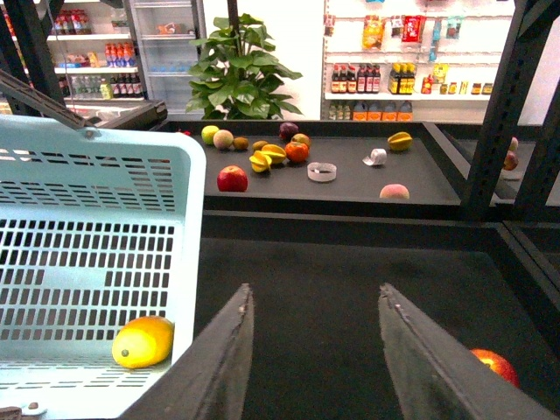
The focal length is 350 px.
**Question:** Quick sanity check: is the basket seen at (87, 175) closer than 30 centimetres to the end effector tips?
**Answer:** nope

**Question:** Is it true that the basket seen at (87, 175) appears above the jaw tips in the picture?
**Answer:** yep

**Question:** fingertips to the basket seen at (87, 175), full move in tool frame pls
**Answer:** left: 25.9 centimetres, down: 11.1 centimetres, forward: 33.7 centimetres

